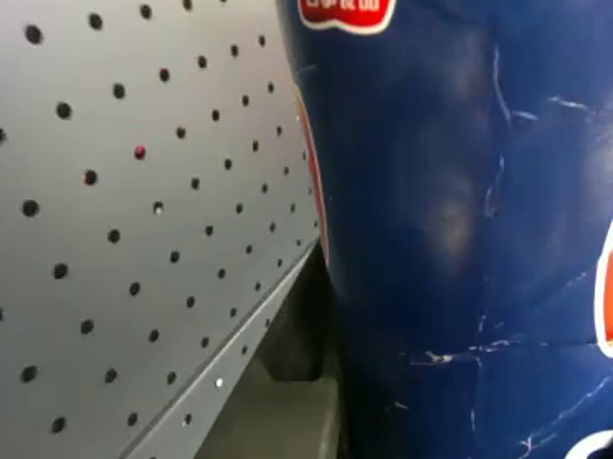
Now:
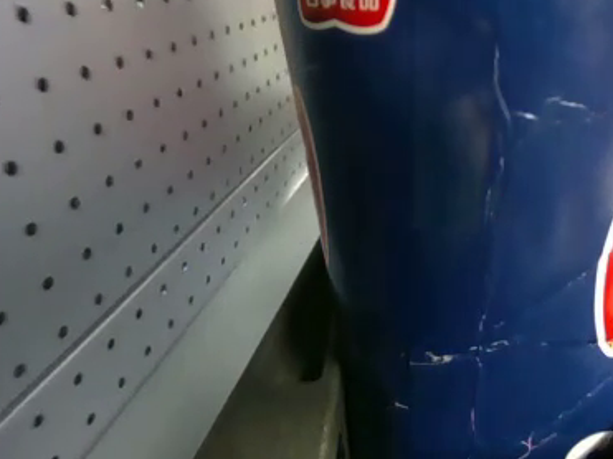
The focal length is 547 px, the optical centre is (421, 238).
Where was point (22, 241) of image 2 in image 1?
[231, 218]
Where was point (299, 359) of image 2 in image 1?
on the gripper
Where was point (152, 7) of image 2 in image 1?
hidden
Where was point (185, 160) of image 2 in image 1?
hidden
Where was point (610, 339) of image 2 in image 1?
on the gripper
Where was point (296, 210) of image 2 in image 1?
hidden
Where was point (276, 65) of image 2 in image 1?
hidden
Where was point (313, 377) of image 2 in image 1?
on the gripper
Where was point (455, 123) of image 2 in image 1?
on the gripper
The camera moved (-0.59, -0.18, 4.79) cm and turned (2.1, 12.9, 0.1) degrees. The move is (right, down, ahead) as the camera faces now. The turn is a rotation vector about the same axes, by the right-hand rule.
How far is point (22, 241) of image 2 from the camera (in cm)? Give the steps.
Match in image 1: (231, 218)
Lens distortion: small
Without the rotation = (231, 218) rotated by (-2.1, -12.9, -0.1) degrees = (79, 237)
Shift in x = 79 - 22 = 57 px
Pixels from centre = 79 - 421 = -342 px
Depth = (focal length · move right - pixels from centre · move ahead) / shift = (547 · (-0.59) - (-342) · 4.79) / 57 = (-322.73 - (-1638.18)) / 57 = 1315.45 / 57 = 23.1 cm
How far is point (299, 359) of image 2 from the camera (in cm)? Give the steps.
Match in image 1: it moves with the camera, so can't triangulate
Depth ≈ 7.2 cm
